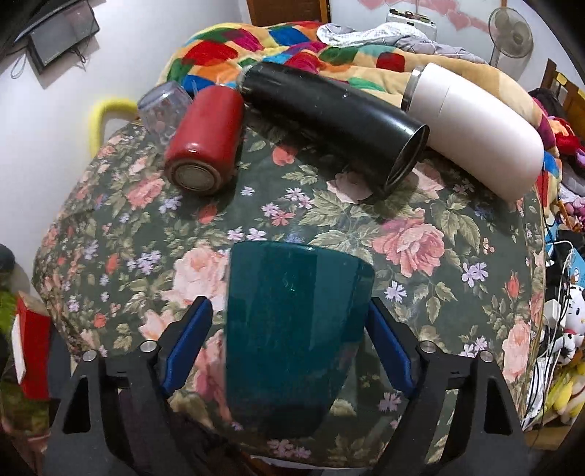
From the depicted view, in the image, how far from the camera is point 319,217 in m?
0.162

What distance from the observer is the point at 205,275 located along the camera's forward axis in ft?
0.518

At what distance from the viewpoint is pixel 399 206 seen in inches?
6.13

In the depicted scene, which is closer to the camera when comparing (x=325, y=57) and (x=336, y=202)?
(x=336, y=202)

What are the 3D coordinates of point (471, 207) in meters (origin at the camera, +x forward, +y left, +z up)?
(0.144, -0.161, 0.030)

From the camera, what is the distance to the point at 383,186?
139 millimetres

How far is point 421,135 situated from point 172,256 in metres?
0.213

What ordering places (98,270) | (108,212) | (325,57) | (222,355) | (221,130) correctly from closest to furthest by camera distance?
(222,355)
(221,130)
(98,270)
(108,212)
(325,57)

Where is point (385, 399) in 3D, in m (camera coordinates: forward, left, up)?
(0.103, -0.062, -0.096)

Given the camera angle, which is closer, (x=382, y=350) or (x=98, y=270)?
(x=382, y=350)

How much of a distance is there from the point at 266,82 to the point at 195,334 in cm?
20.8

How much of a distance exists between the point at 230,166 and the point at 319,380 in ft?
0.508

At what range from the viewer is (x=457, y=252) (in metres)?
0.132

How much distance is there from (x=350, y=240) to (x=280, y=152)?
10.5cm

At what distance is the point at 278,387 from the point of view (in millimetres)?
81

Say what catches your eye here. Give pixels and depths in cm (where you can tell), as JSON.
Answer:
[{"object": "red flask", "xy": [204, 143], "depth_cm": 14.7}, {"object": "dark teal cup", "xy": [295, 329], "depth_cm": 7.9}, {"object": "table", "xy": [456, 256], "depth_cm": 13.2}, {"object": "black flask", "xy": [337, 120], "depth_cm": 13.9}, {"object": "white flask", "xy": [474, 128]}]

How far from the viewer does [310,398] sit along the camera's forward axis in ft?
0.272

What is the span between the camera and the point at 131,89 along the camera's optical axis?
0.884 metres
